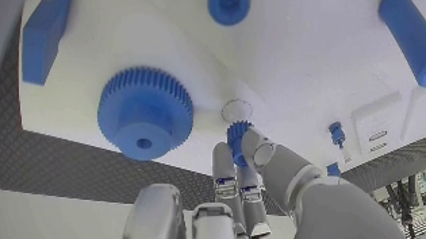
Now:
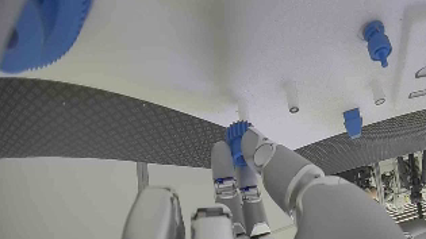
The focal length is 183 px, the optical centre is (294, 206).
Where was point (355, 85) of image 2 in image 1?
[330, 151]
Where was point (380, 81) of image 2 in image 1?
[347, 146]
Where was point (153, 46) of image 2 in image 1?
[211, 148]
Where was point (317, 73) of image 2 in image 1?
[304, 151]
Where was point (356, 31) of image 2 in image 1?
[324, 128]
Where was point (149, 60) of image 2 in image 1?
[206, 154]
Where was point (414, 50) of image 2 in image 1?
[363, 128]
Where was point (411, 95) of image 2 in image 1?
[373, 148]
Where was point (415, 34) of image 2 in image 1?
[360, 121]
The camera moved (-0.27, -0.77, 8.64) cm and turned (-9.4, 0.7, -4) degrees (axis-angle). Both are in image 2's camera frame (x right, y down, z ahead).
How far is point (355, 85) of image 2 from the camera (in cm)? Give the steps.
In image 1: (330, 151)
Lens distortion: too large to triangulate
Depth ≈ 15.0 cm
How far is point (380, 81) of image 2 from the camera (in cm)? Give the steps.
In image 1: (347, 146)
Lens distortion: too large to triangulate
Depth ≈ 14.5 cm
